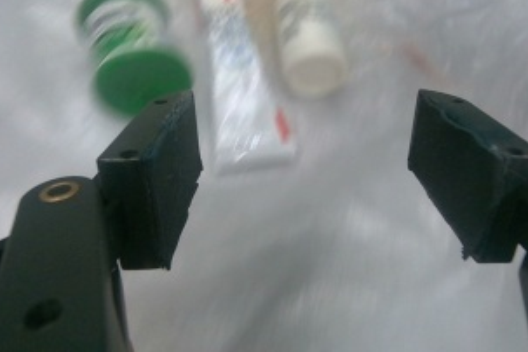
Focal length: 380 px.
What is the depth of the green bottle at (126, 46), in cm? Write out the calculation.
Real size ~ 3.0 cm
Edge pixels: (95, 58), (167, 32)
Size in the image = sqrt((167 - 95)**2 + (58 - 32)**2) = 77 px
Depth = focal length * real size / size in the image = 380 * 3.0 / 77 = 14.8 cm
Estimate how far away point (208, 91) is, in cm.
17.6
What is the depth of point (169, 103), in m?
0.100
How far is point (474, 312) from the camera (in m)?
0.138
